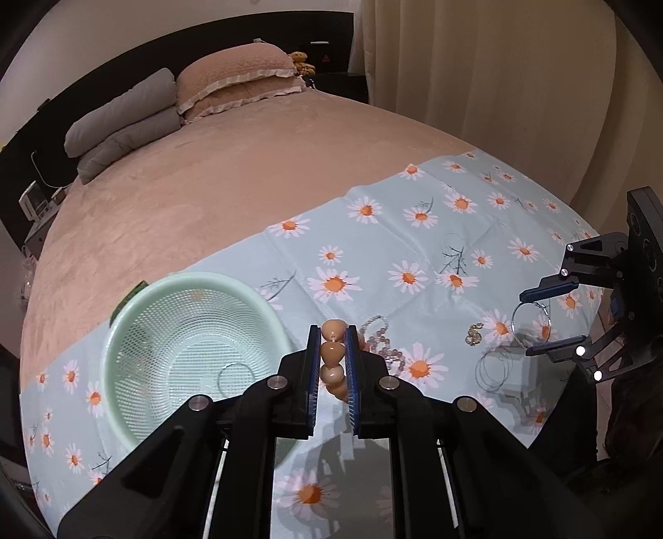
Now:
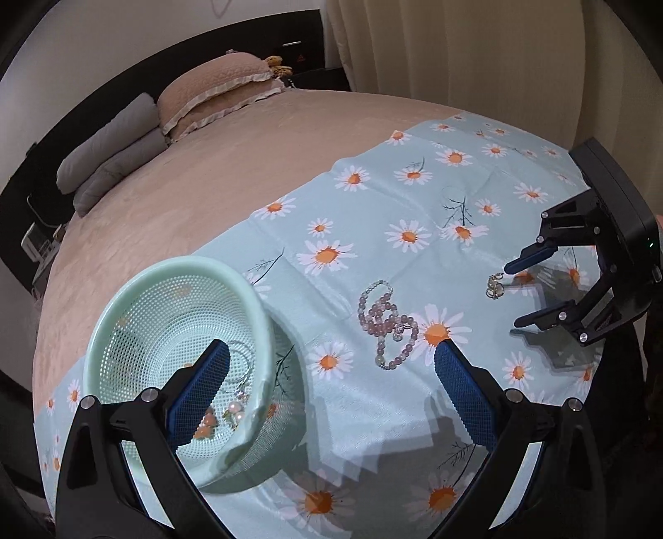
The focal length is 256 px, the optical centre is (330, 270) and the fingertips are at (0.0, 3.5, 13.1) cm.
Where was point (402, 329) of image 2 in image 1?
[391, 361]
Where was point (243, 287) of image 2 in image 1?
[264, 307]
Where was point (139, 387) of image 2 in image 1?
[147, 381]
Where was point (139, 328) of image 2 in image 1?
[152, 326]
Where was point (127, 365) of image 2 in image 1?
[137, 360]
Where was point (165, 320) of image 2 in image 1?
[177, 321]
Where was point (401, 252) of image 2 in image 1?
[400, 291]
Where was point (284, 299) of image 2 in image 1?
[294, 321]
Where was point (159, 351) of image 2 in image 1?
[170, 350]
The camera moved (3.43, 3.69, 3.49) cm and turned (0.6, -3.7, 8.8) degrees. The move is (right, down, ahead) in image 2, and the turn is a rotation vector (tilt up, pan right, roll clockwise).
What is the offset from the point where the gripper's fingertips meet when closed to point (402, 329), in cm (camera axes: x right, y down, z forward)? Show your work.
Same point in image 1: (391, 361)
Lens distortion: too large to triangulate
Depth by eye ≈ 22.8 cm
Right of the camera ≈ 6.7 cm
Down from the camera ≈ 5.6 cm
Offset = (right, down, depth) - fingertips = (6.7, 5.6, 22.8) - (0.0, 3.5, 13.1) = (6.7, 2.1, 9.7) cm
Between the fingers? no
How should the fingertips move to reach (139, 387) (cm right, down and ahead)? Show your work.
Same point in image 1: (147, 381)
Lens distortion: too large to triangulate
Depth by eye ≈ 20.0 cm
Right of the camera ≈ -21.1 cm
Down from the camera ≈ 12.9 cm
Offset = (right, down, depth) - fingertips = (-21.1, 12.9, 20.0) - (0.0, 3.5, 13.1) = (-21.1, 9.4, 6.9) cm
Between the fingers? no
